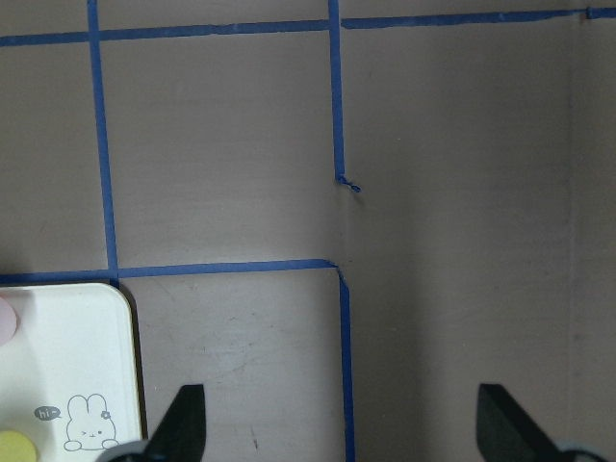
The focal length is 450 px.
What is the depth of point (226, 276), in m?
0.467
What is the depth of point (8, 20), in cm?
44.5
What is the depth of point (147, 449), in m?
0.111
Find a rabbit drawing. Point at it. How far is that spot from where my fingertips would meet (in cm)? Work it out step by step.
Where the fingertips would meet: pixel (345, 392), depth ~ 16.0 cm
Rabbit drawing: pixel (90, 428), depth ~ 47.8 cm
Ahead = object depth - fingertip depth = 47.8 - 16.0 = 31.8 cm
Right of the fingertips ~ -24.8 cm
Down from the fingertips ~ 15.3 cm
Total distance = sqrt(ahead**2 + right**2 + down**2) = sqrt(31.8**2 + (-24.8)**2 + 15.3**2) = 43.1 cm
